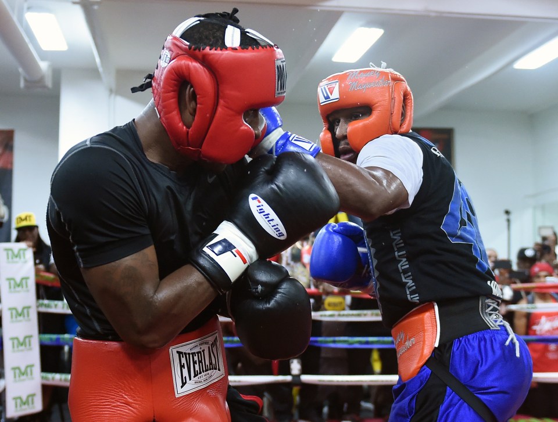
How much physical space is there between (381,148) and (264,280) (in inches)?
25.2

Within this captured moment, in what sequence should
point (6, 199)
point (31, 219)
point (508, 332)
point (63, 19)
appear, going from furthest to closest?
point (6, 199), point (63, 19), point (31, 219), point (508, 332)

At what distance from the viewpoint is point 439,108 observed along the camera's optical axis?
7742mm

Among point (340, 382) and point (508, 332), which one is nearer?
point (508, 332)

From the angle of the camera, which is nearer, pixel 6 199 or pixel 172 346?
pixel 172 346

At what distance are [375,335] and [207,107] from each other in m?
3.18

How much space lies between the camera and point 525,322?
375cm

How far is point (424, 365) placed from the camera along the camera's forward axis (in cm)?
156

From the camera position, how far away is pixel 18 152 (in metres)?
8.31

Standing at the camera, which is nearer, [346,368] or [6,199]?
[346,368]

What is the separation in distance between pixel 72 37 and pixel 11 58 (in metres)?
1.49

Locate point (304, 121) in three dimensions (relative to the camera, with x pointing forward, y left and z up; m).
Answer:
(3.81, -0.18, 0.64)

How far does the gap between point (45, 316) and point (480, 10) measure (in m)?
4.15

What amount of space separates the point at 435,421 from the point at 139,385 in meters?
0.83

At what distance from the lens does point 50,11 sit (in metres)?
5.27

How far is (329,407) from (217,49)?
11.4 ft

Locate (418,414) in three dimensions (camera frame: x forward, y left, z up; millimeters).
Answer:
(1526, -395, -579)

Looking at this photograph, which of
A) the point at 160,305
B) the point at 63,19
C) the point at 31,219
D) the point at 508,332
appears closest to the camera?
the point at 160,305

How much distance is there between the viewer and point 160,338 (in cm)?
111

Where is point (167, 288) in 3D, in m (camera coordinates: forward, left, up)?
(1.09, 0.23, -0.16)

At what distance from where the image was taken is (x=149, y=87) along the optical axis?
57.4 inches

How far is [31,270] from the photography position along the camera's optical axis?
3.48m

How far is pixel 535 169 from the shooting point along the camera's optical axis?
30.7 ft
